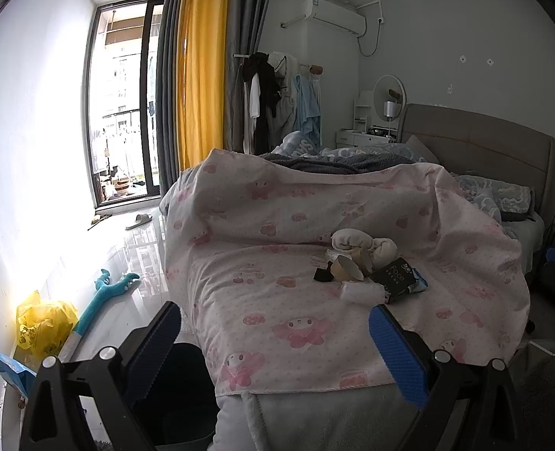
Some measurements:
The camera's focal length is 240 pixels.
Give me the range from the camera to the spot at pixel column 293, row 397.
18.9 cm
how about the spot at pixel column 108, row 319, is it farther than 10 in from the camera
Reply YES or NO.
YES
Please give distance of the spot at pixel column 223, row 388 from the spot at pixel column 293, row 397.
9.2 cm
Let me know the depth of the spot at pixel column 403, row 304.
30.0 cm
